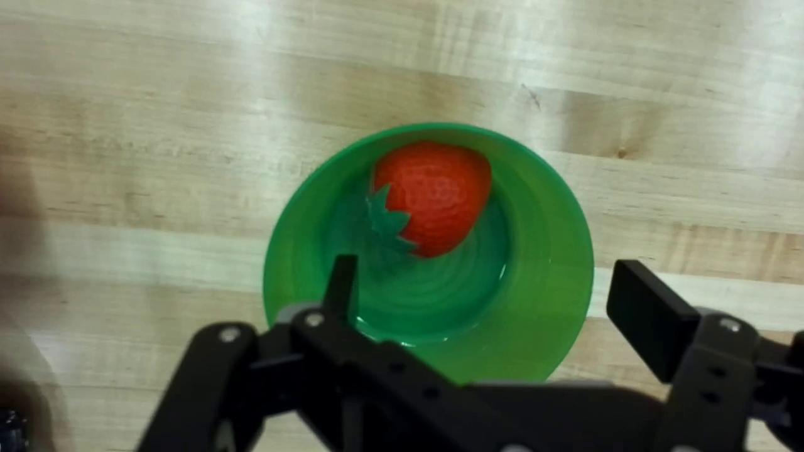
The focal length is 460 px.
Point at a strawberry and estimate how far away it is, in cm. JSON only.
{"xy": [431, 177], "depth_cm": 17.2}
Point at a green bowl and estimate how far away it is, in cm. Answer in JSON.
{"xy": [481, 306], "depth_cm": 21.6}
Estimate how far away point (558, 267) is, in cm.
19.4
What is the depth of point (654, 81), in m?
0.20
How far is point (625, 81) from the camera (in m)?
0.20
